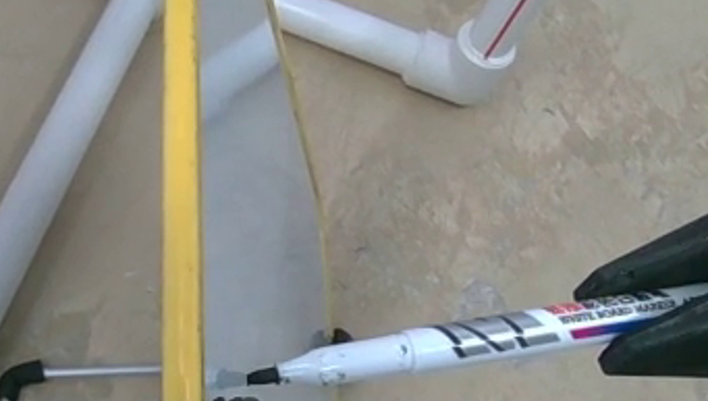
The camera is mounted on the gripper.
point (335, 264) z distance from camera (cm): 46.7
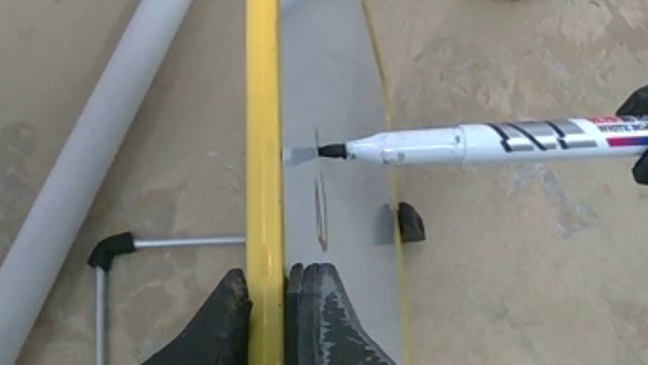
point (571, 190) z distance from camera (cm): 47.5
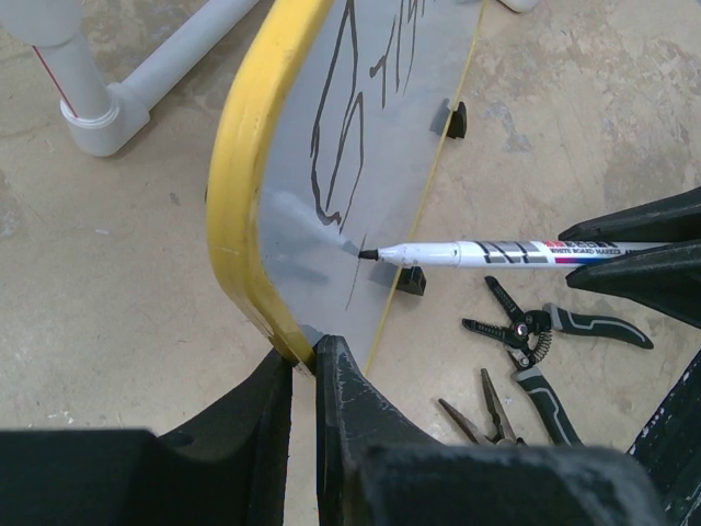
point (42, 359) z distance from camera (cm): 28.5
